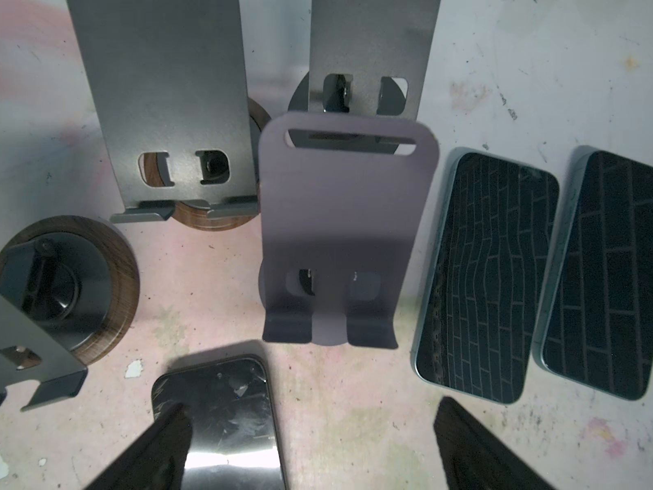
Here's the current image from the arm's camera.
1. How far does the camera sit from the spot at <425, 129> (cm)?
8.8 centimeters
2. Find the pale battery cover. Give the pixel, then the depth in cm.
I can't see the pale battery cover here.
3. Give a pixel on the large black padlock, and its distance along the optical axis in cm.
I don't see a large black padlock.
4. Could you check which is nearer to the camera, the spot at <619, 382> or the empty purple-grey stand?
the empty purple-grey stand
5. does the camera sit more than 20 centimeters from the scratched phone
no
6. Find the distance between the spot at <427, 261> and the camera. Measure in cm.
19.5 centimeters
